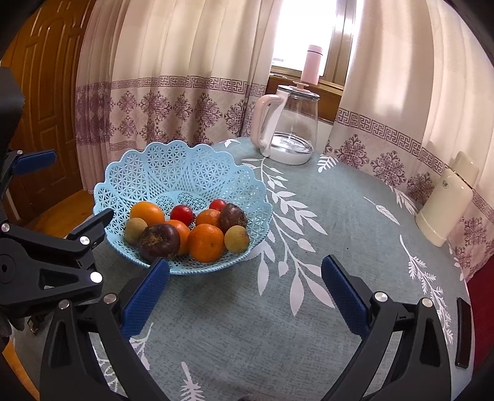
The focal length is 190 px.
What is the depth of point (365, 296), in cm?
6.8
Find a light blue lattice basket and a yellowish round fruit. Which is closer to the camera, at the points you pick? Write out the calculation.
Light blue lattice basket: pixel (170, 174), depth ≈ 27.9 cm
Yellowish round fruit: pixel (237, 240), depth ≈ 18.1 cm
Comparison: 18.1 < 27.9
Closer: yellowish round fruit
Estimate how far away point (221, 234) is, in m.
0.189
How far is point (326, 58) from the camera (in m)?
0.559
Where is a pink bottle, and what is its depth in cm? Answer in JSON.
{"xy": [314, 53], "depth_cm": 47.4}
